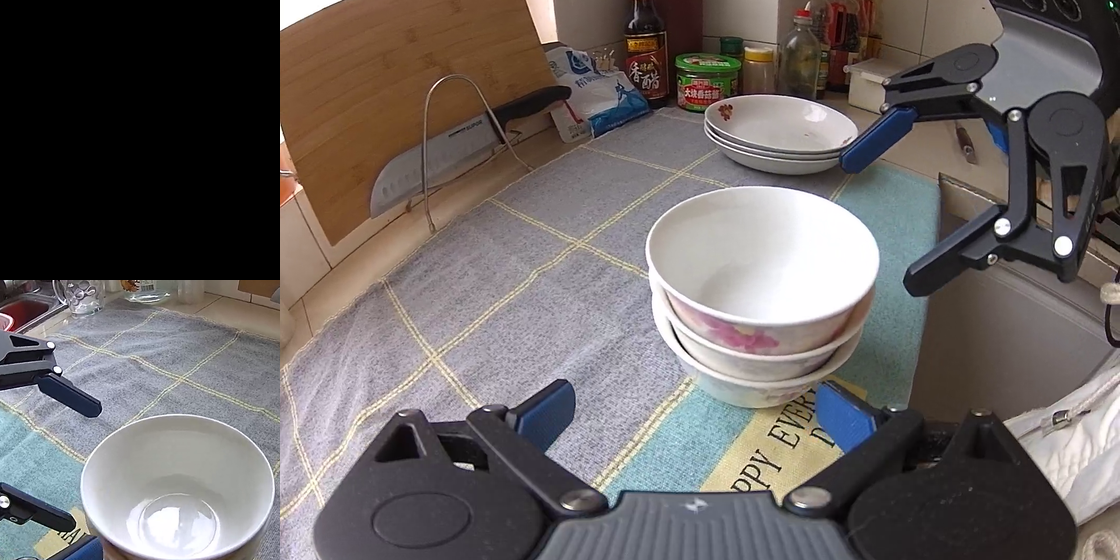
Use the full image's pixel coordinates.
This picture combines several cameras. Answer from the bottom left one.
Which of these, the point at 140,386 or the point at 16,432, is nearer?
the point at 16,432

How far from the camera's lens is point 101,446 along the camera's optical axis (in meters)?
0.211

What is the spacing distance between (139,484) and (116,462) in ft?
0.073

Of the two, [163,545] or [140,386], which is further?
[140,386]

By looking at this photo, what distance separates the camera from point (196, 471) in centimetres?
22.6

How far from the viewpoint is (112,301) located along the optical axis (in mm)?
619

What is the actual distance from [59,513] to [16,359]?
122 millimetres

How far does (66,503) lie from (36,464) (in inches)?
2.45

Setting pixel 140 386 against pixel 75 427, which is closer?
pixel 75 427

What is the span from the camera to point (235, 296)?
0.585 meters

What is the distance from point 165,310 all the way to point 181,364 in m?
0.172

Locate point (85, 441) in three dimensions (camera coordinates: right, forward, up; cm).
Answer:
(-5.6, 35.3, -2.1)

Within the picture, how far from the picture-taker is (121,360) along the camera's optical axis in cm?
45.1

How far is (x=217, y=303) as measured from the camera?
57.7cm

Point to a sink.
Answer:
(9, 309)

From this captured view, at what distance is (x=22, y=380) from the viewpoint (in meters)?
0.243

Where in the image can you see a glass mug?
(81, 286)

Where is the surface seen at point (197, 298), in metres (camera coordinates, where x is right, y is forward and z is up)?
(0.094, 0.581, 0.218)

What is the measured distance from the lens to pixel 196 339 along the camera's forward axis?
46.7 cm
